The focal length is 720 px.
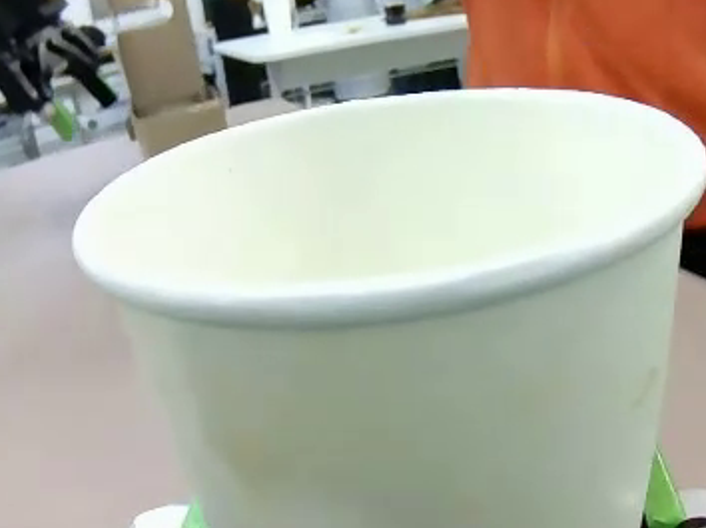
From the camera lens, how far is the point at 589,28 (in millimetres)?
471

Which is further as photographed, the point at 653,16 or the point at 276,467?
the point at 653,16

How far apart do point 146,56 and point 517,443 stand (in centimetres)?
73.8

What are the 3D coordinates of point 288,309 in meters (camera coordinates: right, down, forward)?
(-0.006, 0.004, 0.062)

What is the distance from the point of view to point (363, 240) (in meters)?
0.138

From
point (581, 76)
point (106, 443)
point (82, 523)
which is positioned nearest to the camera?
point (82, 523)

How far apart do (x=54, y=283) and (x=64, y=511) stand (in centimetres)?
29.7

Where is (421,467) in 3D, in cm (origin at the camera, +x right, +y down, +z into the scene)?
(0.7, 2.0, 7.0)

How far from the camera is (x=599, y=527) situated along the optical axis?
0.271 ft

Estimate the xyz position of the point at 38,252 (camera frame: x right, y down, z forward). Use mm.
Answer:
(-297, -11, 644)

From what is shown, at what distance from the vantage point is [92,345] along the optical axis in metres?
0.454

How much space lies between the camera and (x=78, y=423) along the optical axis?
372 mm

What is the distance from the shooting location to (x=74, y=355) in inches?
17.50

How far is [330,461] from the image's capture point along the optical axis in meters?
0.071

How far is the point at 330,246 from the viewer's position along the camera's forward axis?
137 millimetres

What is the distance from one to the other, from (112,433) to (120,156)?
0.668 metres

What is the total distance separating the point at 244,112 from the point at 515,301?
1.081 metres

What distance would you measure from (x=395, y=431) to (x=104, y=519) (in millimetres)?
276

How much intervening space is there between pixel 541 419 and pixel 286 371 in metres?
0.026

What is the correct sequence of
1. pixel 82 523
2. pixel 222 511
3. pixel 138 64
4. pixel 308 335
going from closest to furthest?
pixel 308 335, pixel 222 511, pixel 82 523, pixel 138 64

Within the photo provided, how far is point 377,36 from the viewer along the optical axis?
188.9cm

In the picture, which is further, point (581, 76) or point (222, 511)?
point (581, 76)

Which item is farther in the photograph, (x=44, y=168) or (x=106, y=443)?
(x=44, y=168)
